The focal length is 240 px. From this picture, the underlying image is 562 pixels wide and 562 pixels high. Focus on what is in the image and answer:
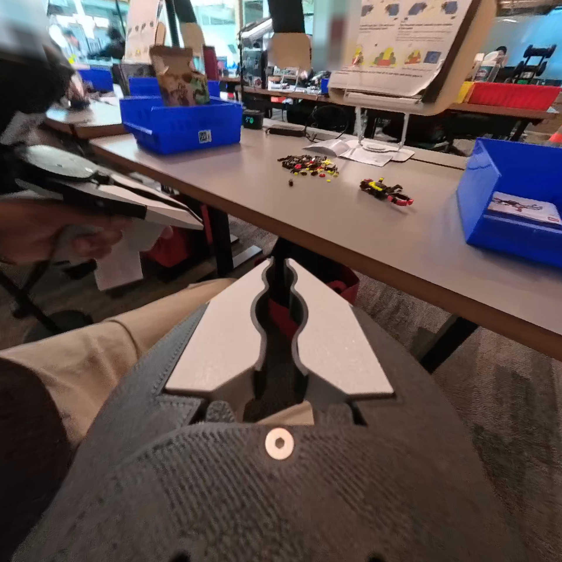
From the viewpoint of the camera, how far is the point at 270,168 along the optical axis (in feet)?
1.956

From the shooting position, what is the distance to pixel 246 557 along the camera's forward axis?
37 millimetres

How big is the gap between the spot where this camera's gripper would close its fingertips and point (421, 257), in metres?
0.276

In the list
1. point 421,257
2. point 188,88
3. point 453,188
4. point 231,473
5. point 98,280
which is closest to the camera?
point 231,473

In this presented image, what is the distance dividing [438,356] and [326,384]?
34.23 inches

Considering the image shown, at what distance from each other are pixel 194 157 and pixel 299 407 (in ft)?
2.138

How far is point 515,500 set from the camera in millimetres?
680

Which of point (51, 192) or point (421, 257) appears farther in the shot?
point (421, 257)

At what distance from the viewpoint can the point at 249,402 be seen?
0.848 m

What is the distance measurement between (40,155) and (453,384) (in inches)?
49.62

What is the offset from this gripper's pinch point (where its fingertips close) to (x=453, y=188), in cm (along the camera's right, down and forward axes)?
(40.6, -20.4, 40.4)

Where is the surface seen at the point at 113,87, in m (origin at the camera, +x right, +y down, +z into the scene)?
(-1.035, -1.199, 1.458)

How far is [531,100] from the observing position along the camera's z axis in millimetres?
1350

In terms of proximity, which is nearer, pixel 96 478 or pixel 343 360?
pixel 96 478

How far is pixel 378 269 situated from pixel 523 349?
4.063 feet

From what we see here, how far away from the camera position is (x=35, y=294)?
46.14 inches

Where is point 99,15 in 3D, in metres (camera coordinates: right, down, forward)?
(-3.087, -4.524, 4.021)

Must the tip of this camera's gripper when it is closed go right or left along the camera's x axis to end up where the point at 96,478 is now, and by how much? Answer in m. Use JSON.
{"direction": "left", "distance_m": 0.038}

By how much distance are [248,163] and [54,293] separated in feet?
4.101

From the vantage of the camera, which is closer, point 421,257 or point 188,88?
point 421,257

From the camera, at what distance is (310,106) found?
2.045m

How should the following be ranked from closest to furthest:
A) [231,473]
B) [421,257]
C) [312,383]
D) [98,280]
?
[231,473]
[312,383]
[421,257]
[98,280]

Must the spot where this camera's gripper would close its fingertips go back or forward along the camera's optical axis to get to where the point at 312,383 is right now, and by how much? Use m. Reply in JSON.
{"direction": "back", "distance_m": 0.083}

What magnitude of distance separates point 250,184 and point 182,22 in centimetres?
309.8

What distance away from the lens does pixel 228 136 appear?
742 mm

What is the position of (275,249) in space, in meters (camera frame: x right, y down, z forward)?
(-0.024, -0.139, 1.035)

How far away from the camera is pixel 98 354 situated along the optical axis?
32.9 centimetres
